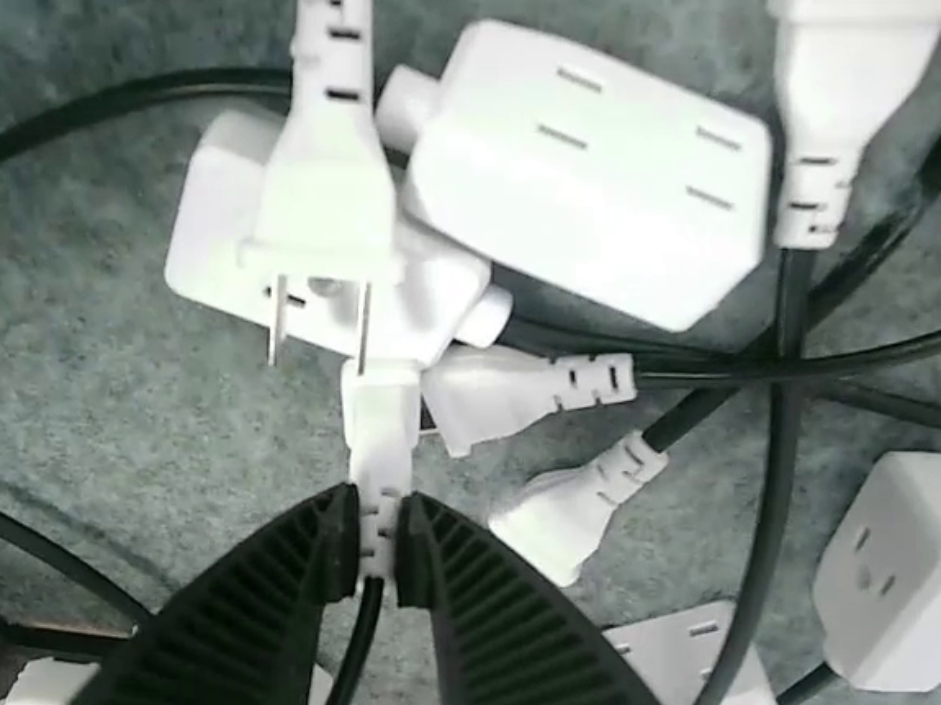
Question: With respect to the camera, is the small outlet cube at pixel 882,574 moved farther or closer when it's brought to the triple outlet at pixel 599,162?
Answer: closer

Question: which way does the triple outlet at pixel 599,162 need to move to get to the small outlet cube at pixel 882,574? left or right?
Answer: right

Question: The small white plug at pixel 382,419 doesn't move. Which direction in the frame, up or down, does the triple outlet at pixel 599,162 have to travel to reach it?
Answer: down

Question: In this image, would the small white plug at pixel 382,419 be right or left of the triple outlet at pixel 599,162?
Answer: left

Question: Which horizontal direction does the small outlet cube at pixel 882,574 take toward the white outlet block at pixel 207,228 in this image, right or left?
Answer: left

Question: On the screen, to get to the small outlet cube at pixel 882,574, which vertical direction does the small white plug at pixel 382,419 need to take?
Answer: down

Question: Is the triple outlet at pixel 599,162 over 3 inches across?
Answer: No.

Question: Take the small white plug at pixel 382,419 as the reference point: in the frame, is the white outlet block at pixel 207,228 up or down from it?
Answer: up

